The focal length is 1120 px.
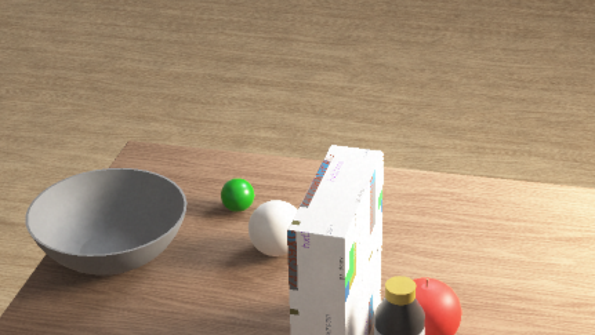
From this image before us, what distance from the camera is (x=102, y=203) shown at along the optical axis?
4.611 feet

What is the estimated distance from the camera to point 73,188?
1393mm

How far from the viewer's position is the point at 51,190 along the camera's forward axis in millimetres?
1372

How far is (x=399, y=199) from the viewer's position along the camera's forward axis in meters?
1.446

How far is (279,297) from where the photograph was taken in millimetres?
1277

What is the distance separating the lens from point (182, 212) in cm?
131.6

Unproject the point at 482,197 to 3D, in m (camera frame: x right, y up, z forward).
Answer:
(0.239, -0.039, 1.444)

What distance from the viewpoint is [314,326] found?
3.569 feet

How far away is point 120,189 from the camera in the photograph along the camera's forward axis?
140.8 centimetres

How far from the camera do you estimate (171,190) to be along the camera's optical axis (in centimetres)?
137.5
